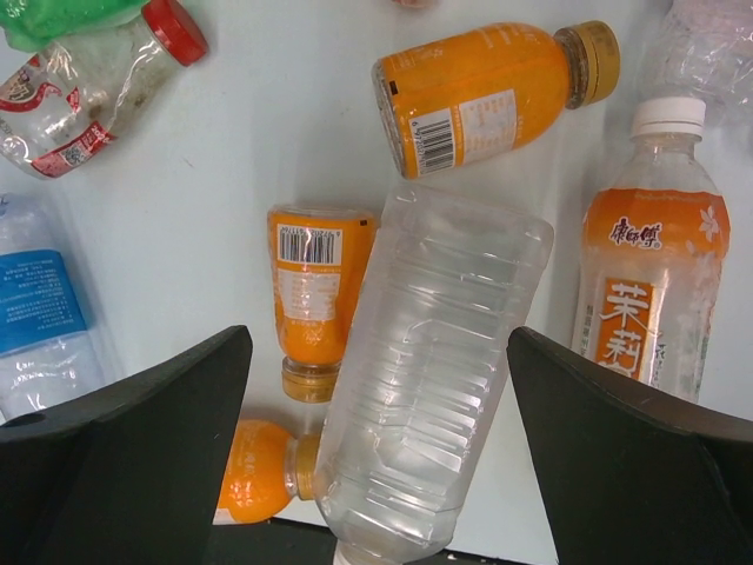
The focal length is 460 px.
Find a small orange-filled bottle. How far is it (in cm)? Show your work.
Position in the image: (464, 99)
Edges: (483, 27), (519, 146)
Apparent span = √((519 − 483)² + (146 − 27)²) = 124 px
Physical span ≈ 5.9 cm
Depth = focal length × physical span / apparent span = 460 × 5.9 / 124 = 21.9 cm
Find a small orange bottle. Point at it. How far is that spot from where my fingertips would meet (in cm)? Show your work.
Where the fingertips would meet: pixel (378, 338), depth ≈ 14.9 cm
Small orange bottle: pixel (320, 246), depth ≈ 24.4 cm
Ahead = object depth − fingertip depth = 24.4 − 14.9 = 9.5 cm
Right of the fingertips ≈ -3.1 cm
Down from the fingertips ≈ -3.8 cm
Straight-line distance = √(ahead² + right² + down²) = √(9.5² + (-3.1)² + (-3.8)²) = 10.7 cm
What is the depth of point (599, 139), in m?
0.26
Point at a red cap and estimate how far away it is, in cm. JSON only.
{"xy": [173, 26], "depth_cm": 27.9}
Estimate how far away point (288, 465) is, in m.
0.29
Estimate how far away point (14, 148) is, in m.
0.29
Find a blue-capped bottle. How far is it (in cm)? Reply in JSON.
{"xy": [51, 365], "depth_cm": 31.4}
